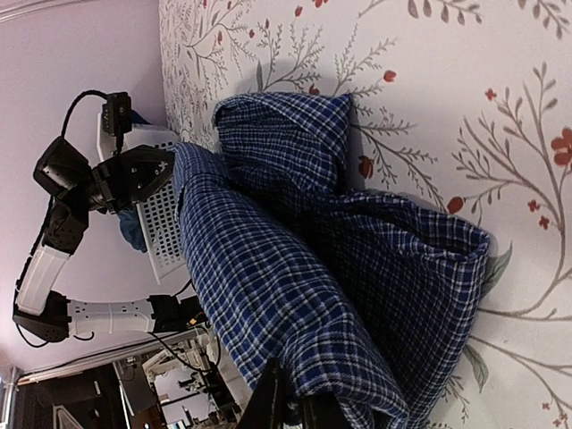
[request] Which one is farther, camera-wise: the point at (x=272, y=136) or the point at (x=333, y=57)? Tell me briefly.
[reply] I think the point at (x=272, y=136).
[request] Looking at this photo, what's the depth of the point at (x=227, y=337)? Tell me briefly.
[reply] 11.1 cm, roughly.
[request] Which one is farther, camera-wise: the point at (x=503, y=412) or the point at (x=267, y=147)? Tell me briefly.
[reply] The point at (x=267, y=147) is further away.
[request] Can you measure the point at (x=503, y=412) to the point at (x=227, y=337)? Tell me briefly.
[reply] About 13.1 cm.
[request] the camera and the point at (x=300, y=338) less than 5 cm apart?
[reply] nope
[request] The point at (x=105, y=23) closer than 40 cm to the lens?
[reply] nope
